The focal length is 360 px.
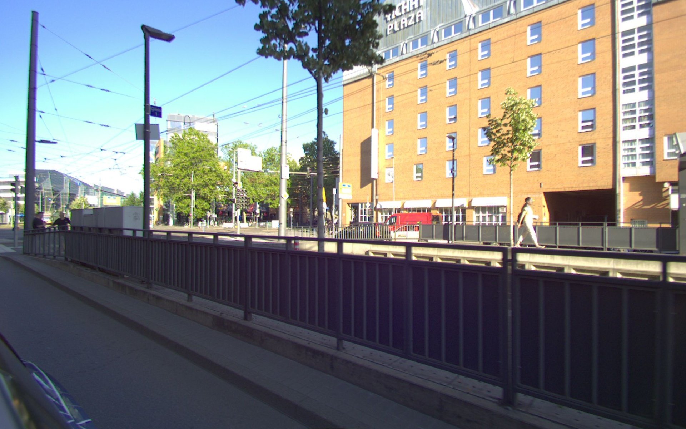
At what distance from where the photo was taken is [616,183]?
89.8 ft

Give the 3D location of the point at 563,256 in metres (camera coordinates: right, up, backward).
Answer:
(6.35, -1.19, -10.00)

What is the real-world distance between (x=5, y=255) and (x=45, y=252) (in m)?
5.50

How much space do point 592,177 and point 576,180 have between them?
113cm

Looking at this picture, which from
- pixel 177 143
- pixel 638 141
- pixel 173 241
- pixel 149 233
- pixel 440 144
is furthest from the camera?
pixel 177 143

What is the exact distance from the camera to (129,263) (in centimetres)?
642

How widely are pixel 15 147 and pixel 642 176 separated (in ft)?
142

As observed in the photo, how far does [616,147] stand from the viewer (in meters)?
27.4

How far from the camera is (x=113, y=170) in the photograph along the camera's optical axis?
94.9 ft

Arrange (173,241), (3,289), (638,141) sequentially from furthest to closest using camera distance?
(638,141) > (3,289) > (173,241)

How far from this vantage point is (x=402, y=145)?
40.7 meters

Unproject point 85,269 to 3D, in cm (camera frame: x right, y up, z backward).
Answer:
(-583, -126, -824)

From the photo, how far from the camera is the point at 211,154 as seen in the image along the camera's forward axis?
7316 cm

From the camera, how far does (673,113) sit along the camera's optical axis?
25.2 meters

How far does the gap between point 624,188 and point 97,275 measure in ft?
112

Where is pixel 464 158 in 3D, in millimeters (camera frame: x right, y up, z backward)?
(12711, 5361, -35752)

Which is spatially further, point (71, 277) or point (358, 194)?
point (358, 194)

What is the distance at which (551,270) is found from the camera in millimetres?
10149

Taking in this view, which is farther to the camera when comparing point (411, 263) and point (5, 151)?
point (5, 151)

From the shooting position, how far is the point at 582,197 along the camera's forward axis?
3788 centimetres

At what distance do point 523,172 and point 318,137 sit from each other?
32.5 m

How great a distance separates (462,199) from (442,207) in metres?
2.13

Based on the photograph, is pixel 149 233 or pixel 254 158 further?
pixel 254 158
